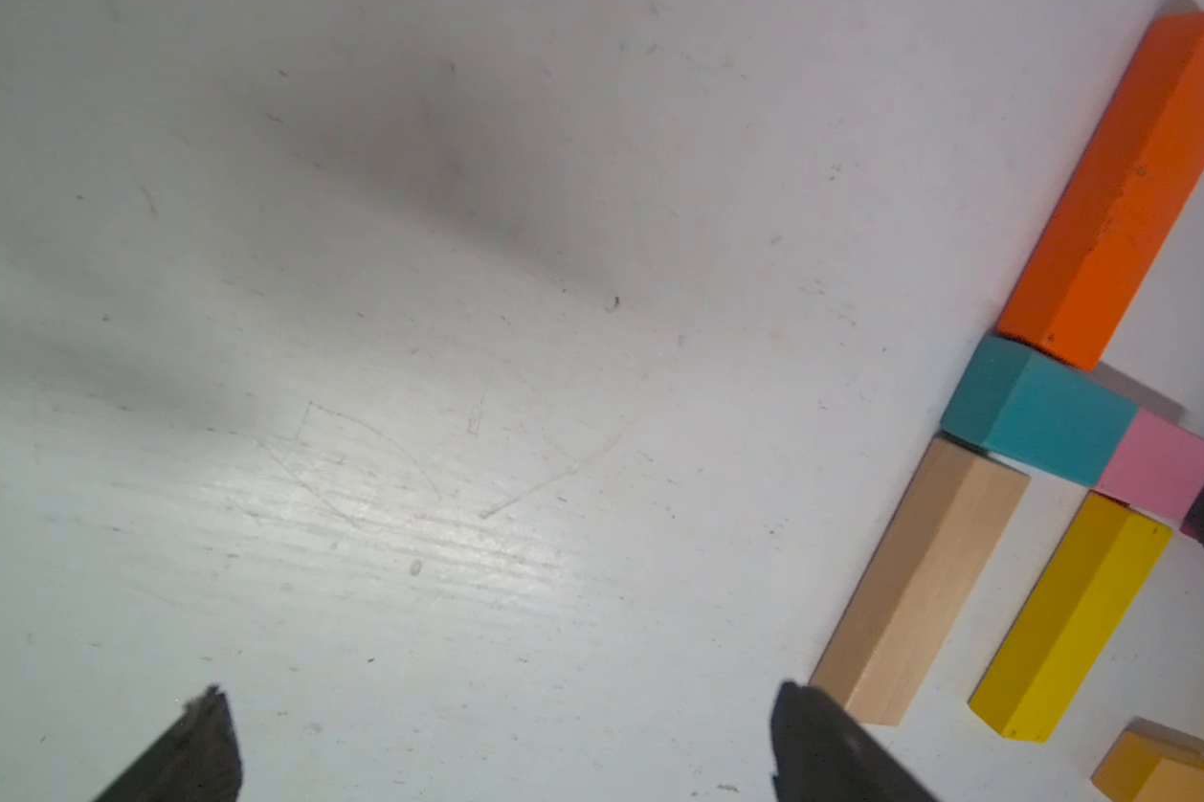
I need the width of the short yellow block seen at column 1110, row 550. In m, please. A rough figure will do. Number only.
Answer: 0.03
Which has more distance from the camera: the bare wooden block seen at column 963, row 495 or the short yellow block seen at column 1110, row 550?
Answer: short yellow block
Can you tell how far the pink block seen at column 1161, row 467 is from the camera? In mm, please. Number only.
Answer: 214
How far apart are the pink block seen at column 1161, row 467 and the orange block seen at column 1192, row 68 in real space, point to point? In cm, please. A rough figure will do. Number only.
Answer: 12
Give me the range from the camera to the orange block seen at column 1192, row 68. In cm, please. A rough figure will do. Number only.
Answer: 16
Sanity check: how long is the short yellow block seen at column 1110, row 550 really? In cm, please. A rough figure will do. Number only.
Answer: 9
